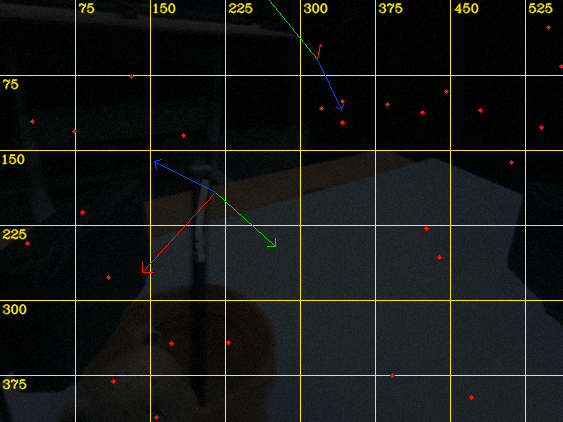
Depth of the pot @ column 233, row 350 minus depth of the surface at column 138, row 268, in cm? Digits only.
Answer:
10.0
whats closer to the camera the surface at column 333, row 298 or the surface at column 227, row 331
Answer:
surface at column 227, row 331
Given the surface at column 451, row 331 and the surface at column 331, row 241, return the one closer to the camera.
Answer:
surface at column 451, row 331
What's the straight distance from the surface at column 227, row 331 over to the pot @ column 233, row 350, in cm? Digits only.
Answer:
1.0
